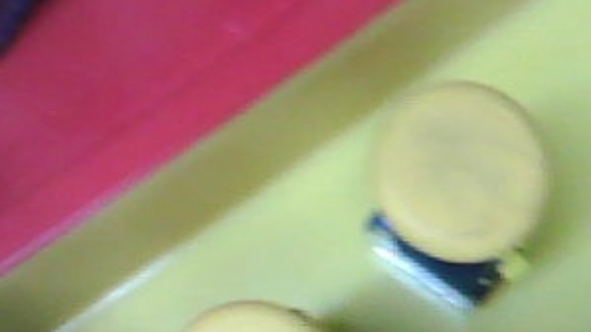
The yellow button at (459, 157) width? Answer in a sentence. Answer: From the image, the width of the yellow button at (459, 157) is estimated at 3.7 centimeters.
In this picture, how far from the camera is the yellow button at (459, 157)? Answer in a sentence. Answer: The yellow button at (459, 157) is at a depth of 20.6 centimeters.
